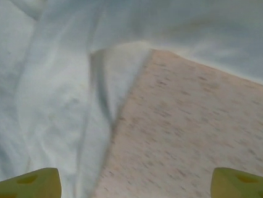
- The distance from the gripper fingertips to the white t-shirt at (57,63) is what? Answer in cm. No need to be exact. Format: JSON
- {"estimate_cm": 14}
